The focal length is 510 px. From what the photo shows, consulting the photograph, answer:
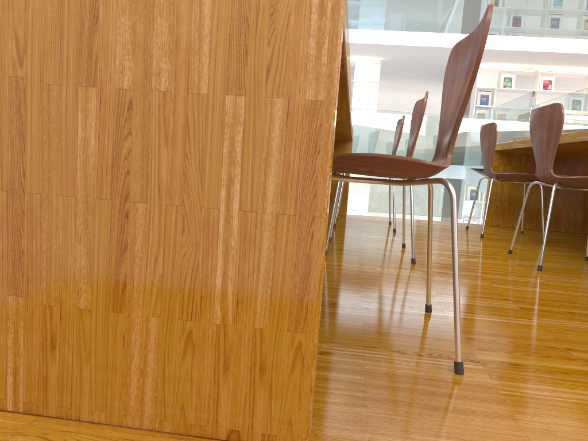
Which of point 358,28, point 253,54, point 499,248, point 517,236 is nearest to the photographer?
point 253,54

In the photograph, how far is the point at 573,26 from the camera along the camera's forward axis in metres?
7.94

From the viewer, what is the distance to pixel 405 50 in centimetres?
853

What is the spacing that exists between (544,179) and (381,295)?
1.22 meters

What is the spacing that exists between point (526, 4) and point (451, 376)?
8614 mm

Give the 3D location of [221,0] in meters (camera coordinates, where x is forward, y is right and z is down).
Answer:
(0.62, -0.09, -0.27)

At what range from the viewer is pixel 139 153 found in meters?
0.65

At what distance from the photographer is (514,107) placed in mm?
5844

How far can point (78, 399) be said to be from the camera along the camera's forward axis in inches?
27.6

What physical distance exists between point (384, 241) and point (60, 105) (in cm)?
213

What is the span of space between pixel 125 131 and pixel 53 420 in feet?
1.35

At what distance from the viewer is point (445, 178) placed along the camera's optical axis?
151 inches

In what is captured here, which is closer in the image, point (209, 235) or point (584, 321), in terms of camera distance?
point (209, 235)

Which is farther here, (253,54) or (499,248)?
(499,248)

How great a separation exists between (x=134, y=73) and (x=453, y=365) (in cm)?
79

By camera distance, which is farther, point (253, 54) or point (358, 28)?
point (358, 28)

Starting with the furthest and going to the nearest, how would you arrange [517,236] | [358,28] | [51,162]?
[358,28]
[517,236]
[51,162]

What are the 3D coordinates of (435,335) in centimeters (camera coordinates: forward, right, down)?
(118, 33, 27)

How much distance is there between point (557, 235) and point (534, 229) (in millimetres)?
241

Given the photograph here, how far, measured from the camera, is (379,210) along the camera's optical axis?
153 inches

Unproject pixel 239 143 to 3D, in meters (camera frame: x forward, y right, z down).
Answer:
(0.64, -0.07, -0.10)

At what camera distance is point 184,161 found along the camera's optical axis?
2.12ft

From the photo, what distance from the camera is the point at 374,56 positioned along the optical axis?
30.0 ft
